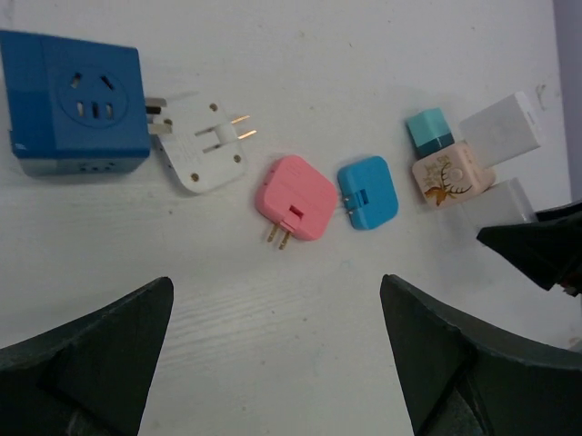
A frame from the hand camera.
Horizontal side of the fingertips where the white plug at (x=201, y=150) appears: left
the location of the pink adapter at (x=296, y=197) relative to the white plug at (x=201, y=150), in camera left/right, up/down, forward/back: 6.6 centimetres right, 3.0 centimetres down and 4.2 centimetres forward
